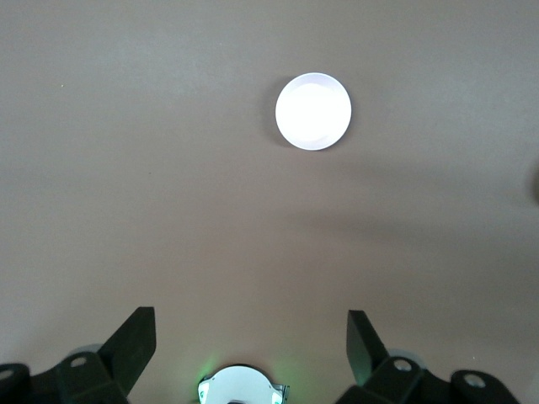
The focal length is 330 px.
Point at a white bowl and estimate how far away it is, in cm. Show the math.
Pixel: (313, 108)
Endpoints: (313, 72), (313, 150)
Span in pixels = 150 − 72 = 78 px
Physical span ≈ 12.5 cm
Depth = focal length × physical span ÷ span in pixels = 330 × 12.5 ÷ 78 = 52.9 cm
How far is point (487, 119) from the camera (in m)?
0.56
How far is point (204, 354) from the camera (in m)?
0.70
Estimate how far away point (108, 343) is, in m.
0.12
